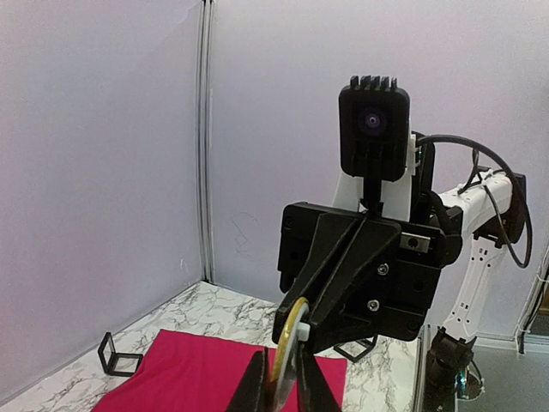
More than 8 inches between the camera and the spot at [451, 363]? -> yes
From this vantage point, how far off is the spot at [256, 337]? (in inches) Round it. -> 26 inches
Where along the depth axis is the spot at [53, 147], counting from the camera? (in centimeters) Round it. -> 47 centimeters
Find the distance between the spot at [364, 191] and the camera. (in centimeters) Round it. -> 17 centimeters
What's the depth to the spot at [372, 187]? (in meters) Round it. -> 0.16 meters
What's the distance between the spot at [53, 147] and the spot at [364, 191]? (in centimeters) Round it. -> 61 centimeters
